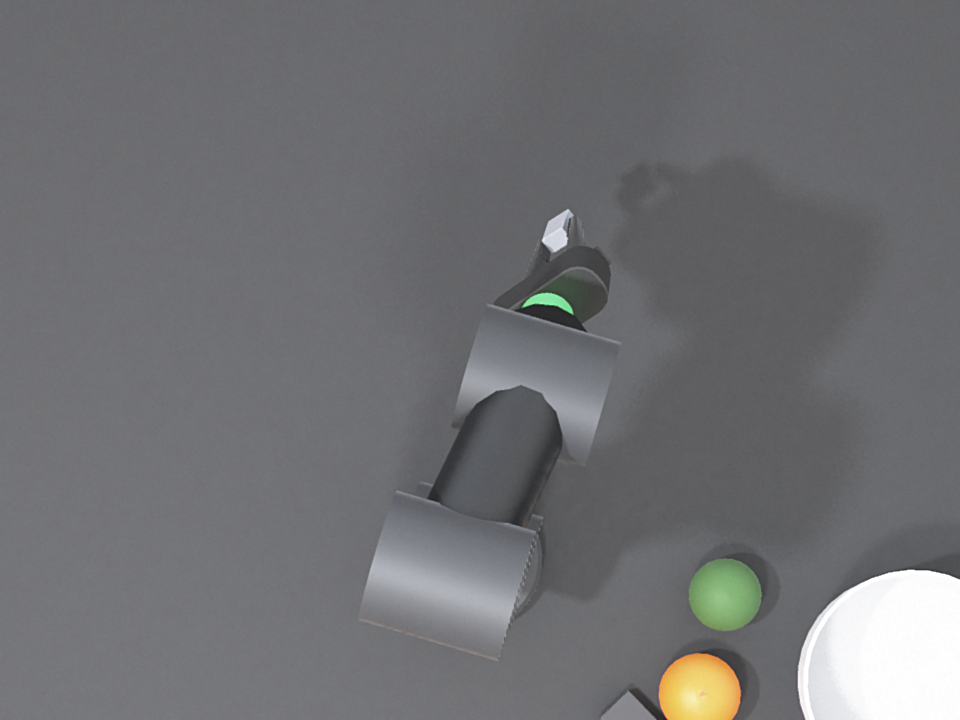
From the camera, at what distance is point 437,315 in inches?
131.60

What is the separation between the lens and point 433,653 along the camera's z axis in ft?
10.895

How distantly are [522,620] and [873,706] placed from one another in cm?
33.4

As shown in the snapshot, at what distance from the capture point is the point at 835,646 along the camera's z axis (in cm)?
331.1

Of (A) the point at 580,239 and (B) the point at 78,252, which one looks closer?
(A) the point at 580,239

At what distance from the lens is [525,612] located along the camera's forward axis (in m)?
3.322

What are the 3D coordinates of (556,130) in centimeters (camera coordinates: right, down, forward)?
(7.2, -21.5, 335.3)

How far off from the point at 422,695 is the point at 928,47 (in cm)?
76.9

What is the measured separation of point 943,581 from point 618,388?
351 mm

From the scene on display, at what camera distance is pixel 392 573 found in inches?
107.29

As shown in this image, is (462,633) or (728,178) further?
(728,178)

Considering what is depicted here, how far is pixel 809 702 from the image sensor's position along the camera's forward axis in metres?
3.308

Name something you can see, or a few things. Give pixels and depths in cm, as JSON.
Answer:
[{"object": "block", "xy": [557, 232], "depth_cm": 314.2}]

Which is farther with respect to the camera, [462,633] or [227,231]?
[227,231]

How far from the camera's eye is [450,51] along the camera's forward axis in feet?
11.023

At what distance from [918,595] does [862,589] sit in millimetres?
52

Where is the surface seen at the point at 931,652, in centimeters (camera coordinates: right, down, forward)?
(41.8, 27.1, 330.9)

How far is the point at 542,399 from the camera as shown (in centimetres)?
283.8
